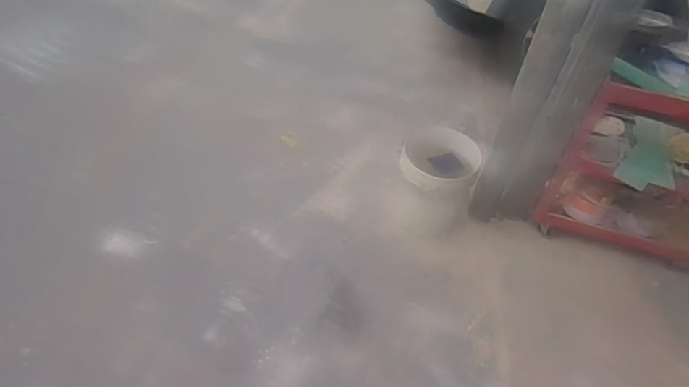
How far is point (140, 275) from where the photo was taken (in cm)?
161.5

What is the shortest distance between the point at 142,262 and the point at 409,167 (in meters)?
1.050

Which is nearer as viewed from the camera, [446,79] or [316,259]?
[316,259]

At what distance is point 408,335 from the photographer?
1.581 metres

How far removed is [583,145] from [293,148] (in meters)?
1.261

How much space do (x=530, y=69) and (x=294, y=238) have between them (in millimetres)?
1077

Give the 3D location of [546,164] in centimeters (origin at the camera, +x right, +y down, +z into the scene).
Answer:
(74.7, -10.7, 167.7)

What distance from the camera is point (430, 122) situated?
2.419m

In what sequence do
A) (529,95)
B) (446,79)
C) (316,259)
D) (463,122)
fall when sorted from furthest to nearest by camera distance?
(446,79), (463,122), (316,259), (529,95)

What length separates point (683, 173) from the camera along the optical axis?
156.2 centimetres

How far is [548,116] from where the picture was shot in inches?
61.19

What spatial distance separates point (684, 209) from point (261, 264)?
5.108ft

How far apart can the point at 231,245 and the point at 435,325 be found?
82.9 cm

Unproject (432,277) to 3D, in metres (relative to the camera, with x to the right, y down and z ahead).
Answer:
(0.337, 0.322, 1.740)

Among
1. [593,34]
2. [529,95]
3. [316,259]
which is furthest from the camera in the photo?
[316,259]

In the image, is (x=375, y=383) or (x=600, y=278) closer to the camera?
(x=375, y=383)

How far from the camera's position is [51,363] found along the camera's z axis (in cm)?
133.5

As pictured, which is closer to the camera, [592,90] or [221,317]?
[592,90]

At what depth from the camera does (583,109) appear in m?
1.487

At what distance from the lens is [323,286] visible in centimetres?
173.7

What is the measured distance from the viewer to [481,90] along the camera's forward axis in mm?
2565

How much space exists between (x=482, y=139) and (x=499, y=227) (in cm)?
55.6

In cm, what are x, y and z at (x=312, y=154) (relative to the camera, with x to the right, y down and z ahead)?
(-15.7, -19.0, 221.5)
